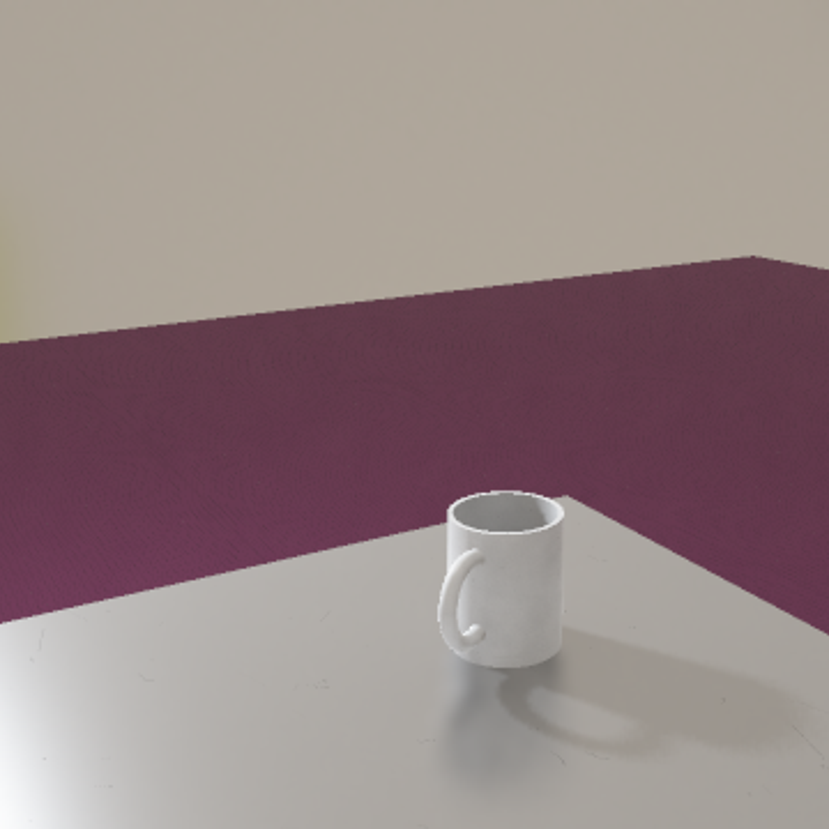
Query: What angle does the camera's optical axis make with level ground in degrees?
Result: 17°
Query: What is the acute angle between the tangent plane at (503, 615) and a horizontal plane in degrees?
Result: 90°
